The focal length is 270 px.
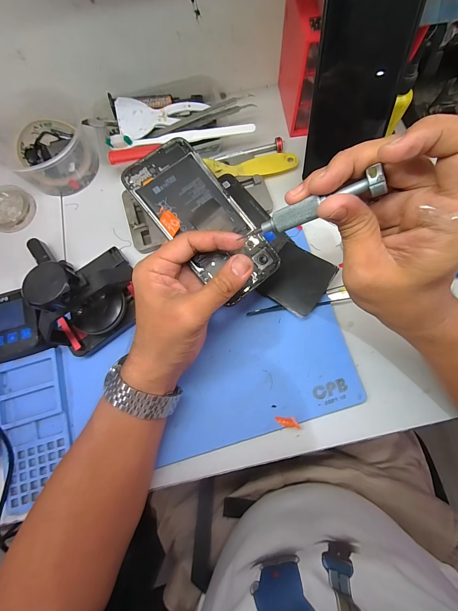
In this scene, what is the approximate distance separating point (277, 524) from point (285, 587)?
78 millimetres

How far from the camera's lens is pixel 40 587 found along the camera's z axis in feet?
0.713

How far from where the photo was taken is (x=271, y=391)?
290mm

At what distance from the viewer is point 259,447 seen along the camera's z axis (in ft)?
1.013

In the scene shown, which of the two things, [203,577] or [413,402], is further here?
[203,577]

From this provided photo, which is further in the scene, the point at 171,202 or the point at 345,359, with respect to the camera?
the point at 345,359

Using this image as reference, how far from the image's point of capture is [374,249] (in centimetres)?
16.3

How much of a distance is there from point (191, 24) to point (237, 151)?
13.8 cm

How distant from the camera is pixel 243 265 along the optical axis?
8.14 inches

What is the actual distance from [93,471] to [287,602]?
0.669 ft

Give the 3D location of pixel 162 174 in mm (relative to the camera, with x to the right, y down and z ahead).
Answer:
(-62, -124, 252)

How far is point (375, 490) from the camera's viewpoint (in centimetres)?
36.9

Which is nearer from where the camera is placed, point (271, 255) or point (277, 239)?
point (271, 255)

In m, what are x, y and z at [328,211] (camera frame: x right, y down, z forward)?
(0.061, -0.057, 0.157)

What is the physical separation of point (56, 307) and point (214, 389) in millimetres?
168

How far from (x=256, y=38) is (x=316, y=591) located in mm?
599

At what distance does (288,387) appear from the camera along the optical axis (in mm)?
290

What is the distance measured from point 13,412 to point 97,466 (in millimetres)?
147

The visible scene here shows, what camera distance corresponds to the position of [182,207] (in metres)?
0.252

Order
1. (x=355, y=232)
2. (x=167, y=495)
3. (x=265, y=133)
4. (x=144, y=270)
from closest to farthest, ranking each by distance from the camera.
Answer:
(x=355, y=232)
(x=144, y=270)
(x=265, y=133)
(x=167, y=495)

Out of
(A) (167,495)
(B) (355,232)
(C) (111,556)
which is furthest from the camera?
(A) (167,495)

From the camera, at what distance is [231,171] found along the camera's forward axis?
0.339 m

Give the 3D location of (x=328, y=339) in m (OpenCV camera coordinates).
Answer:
(0.112, 0.038, 0.296)
